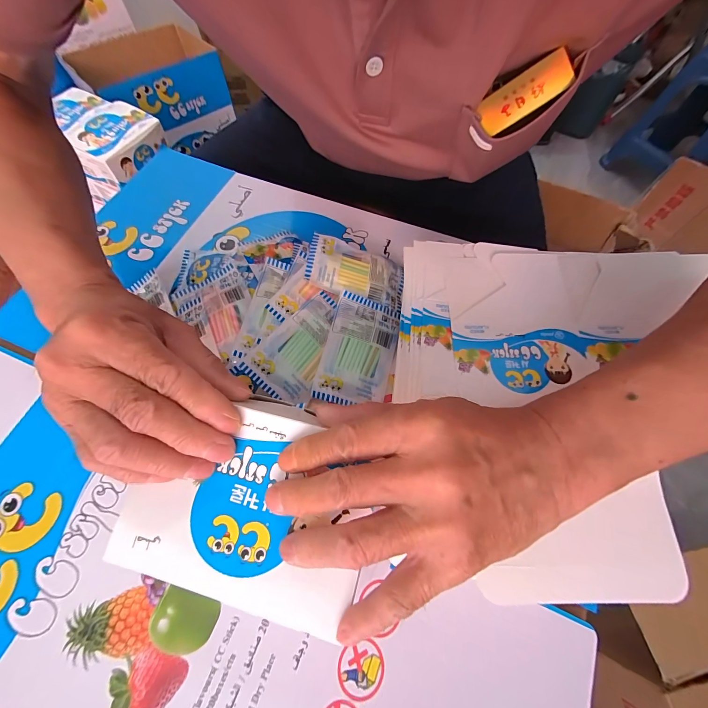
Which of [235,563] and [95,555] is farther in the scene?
[95,555]

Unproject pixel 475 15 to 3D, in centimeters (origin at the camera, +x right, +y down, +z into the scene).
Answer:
(6.4, -17.8, 16.1)

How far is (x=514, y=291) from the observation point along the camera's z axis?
0.867ft

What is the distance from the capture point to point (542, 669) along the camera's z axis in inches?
8.92

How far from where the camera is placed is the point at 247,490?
0.182 meters

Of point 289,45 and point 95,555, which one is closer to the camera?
point 289,45

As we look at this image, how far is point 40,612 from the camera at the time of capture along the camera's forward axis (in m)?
0.221

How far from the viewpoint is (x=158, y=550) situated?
173mm

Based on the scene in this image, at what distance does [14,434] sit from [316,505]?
11.83 inches

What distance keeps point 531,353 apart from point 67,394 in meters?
0.300

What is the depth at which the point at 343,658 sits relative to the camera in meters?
0.210

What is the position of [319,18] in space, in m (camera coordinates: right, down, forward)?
(-0.022, -0.210, 0.192)

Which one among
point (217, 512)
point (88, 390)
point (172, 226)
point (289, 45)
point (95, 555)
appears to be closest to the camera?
point (88, 390)

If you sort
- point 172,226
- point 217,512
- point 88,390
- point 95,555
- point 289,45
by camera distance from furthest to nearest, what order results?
point 172,226 → point 95,555 → point 289,45 → point 217,512 → point 88,390

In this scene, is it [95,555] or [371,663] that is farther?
[95,555]

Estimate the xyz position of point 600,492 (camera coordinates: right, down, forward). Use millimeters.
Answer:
(122, 69, 152)

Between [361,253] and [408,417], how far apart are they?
0.705 feet

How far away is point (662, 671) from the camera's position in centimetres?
40.2

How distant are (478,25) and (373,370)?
9.07 inches

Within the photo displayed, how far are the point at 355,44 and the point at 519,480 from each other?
26.7cm

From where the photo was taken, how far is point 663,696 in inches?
15.61

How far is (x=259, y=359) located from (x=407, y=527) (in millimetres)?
177

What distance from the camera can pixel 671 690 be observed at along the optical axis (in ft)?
1.286
